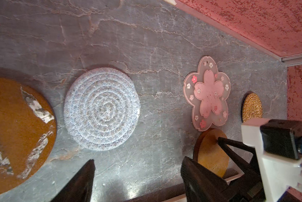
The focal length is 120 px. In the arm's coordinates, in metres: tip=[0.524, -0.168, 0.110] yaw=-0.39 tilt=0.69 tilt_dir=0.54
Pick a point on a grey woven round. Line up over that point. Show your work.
Grey woven round: at (102, 108)
Where the gripper would land: (110, 137)
Offset right in the picture ≈ -0.013 m
Offset up in the picture ≈ 0.039 m
Picture right, in the arm's axes = (cos(yaw), sin(yaw)) = (cos(-0.39), sin(-0.39)) = (0.925, -0.380)
Picture up, in the arm's axes = (-sin(yaw), cos(yaw)) = (0.380, 0.925)
Move = offset right × picture right + offset up × picture up = -0.013 × (0.925, -0.380) + 0.039 × (0.380, 0.925) = (0.003, 0.041) m
New position = tip + move = (0.524, -0.168) + (0.003, 0.041) = (0.527, -0.127) m
Distance to move = √(0.003² + 0.041²) = 0.041 m
Lined up already (within 0.02 m)? 0.041 ≥ 0.02, so no
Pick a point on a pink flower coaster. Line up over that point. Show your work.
Pink flower coaster: at (207, 97)
Where the gripper would land: (110, 137)
Offset right in the picture ≈ 0.214 m
Offset up in the picture ≈ 0.060 m
Picture right, in the arm's axes = (cos(yaw), sin(yaw)) = (cos(-0.39), sin(-0.39)) = (0.925, -0.380)
Picture up, in the arm's axes = (-sin(yaw), cos(yaw)) = (0.380, 0.925)
Move = offset right × picture right + offset up × picture up = 0.214 × (0.925, -0.380) + 0.060 × (0.380, 0.925) = (0.221, -0.026) m
New position = tip + move = (0.524, -0.168) + (0.221, -0.026) = (0.745, -0.194) m
Distance to move = √(0.221² + (-0.026)²) = 0.223 m
Lined up already (within 0.02 m)? 0.223 ≥ 0.02, so no
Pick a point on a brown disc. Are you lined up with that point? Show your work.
Brown disc: at (210, 154)
Where the gripper would land: (110, 137)
Offset right in the picture ≈ 0.210 m
Offset up in the picture ≈ -0.052 m
Picture right, in the arm's axes = (cos(yaw), sin(yaw)) = (cos(-0.39), sin(-0.39)) = (0.925, -0.380)
Picture up, in the arm's axes = (-sin(yaw), cos(yaw)) = (0.380, 0.925)
Move = offset right × picture right + offset up × picture up = 0.210 × (0.925, -0.380) + (-0.052) × (0.380, 0.925) = (0.174, -0.128) m
New position = tip + move = (0.524, -0.168) + (0.174, -0.128) = (0.698, -0.296) m
Distance to move = √(0.174² + (-0.128)²) = 0.216 m
Lined up (within 0.02 m)? 0.216 ≥ 0.02, so no
